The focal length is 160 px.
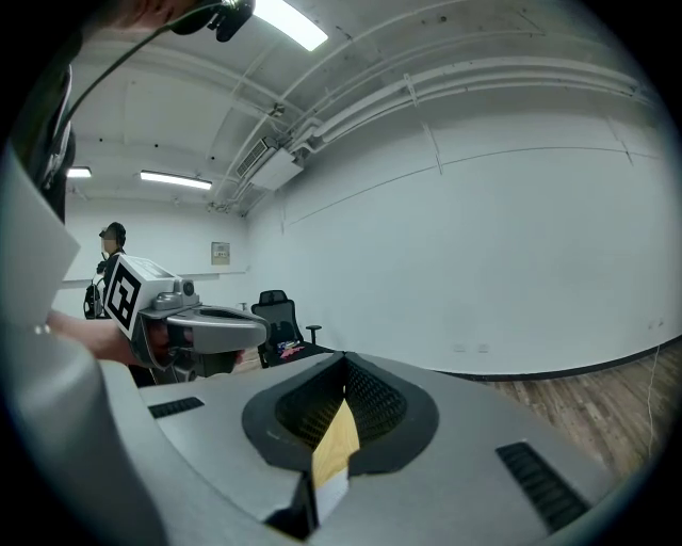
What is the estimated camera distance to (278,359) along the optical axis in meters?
1.28

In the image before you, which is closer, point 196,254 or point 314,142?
point 314,142

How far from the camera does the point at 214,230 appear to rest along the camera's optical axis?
3.21 metres

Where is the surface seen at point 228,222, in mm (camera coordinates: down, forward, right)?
(-1376, 3468, -2957)

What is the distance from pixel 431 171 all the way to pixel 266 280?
133.93 inches

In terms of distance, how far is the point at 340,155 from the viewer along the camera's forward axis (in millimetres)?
2008

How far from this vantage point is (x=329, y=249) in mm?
2176

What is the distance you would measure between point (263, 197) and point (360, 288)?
312.5 centimetres

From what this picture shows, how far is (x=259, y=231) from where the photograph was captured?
3429mm

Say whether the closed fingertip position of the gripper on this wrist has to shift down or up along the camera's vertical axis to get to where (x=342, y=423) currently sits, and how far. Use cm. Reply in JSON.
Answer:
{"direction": "down", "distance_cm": 36.7}

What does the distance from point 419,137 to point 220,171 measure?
3.26 meters

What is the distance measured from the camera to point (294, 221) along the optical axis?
2.63m

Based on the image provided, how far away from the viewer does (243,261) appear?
3.80 metres

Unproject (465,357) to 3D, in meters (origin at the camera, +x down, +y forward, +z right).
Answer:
(0.785, 1.243, 1.159)

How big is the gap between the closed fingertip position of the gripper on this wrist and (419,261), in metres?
1.59

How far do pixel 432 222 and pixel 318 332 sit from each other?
6.973ft

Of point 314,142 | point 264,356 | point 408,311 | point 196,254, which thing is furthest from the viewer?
point 196,254

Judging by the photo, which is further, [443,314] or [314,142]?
[314,142]

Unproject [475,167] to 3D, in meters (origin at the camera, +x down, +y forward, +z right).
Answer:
(-1.019, 1.090, 1.229)

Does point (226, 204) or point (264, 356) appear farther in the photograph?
point (226, 204)

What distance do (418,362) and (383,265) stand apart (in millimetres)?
1128

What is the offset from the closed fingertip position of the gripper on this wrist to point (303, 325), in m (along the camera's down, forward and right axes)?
(0.786, 2.514, -0.699)

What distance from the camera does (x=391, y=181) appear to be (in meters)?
1.61

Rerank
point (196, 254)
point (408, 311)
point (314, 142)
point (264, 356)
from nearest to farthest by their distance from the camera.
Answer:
1. point (264, 356)
2. point (408, 311)
3. point (314, 142)
4. point (196, 254)

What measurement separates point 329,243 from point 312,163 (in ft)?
4.87

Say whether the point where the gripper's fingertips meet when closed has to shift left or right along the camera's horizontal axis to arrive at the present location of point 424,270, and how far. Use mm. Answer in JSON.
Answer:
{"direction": "right", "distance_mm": 782}

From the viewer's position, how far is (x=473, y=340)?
120.3 cm
